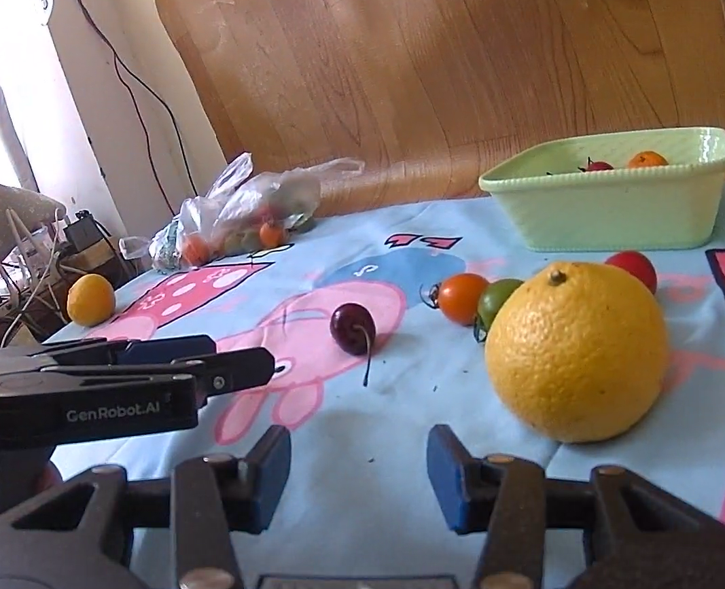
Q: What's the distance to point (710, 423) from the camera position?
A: approx. 14.2 cm
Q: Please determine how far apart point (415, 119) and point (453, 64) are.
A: approx. 9.1 cm
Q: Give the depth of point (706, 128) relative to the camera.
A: approx. 33.1 cm
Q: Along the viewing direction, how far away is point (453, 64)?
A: approx. 51.0 cm
